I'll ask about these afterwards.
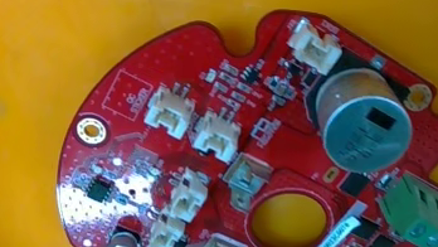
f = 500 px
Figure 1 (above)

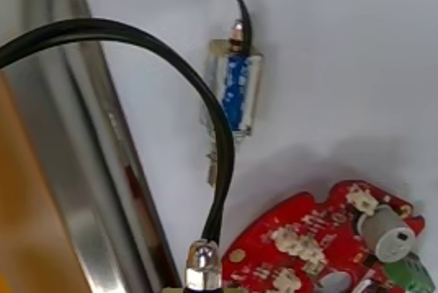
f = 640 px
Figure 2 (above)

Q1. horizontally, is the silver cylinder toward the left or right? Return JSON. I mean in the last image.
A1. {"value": "right"}

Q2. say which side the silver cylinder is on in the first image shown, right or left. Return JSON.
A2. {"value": "right"}

